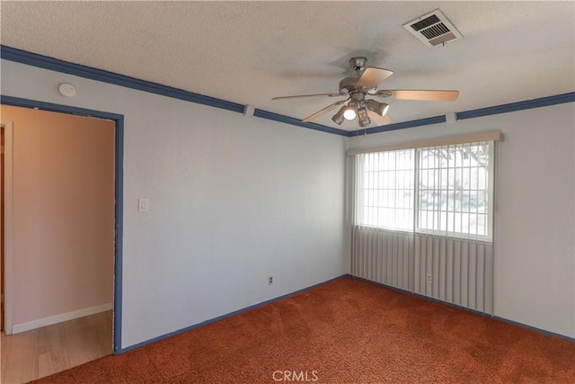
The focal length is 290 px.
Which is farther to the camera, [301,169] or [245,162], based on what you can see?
[301,169]

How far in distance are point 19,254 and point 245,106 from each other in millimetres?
2657

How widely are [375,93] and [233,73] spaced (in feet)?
3.67

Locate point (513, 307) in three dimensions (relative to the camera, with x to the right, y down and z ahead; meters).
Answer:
(2.40, 1.22, 3.08)

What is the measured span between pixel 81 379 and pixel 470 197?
403cm

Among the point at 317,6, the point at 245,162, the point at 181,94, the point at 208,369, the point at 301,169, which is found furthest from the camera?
the point at 301,169

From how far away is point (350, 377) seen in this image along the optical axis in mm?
2199

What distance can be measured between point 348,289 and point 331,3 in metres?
3.54

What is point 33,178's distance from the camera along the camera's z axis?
2.87 m

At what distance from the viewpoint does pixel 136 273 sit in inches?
99.7

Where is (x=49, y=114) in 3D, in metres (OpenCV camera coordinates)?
(-2.40, -0.78, 2.94)

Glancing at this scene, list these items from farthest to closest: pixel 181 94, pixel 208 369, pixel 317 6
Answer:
pixel 181 94 > pixel 208 369 > pixel 317 6

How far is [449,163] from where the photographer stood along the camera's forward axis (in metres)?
3.49

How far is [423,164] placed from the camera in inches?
148

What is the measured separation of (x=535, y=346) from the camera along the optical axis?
2.64 metres

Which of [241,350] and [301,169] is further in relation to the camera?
[301,169]

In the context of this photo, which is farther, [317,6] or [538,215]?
[538,215]

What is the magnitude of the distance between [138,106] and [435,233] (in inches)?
141

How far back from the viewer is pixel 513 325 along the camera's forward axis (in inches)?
119

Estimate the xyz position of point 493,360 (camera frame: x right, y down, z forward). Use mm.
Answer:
(1720, 1401, 2420)

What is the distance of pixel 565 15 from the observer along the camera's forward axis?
4.93 feet

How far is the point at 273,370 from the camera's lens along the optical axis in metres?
2.28

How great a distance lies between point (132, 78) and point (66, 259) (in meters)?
2.08
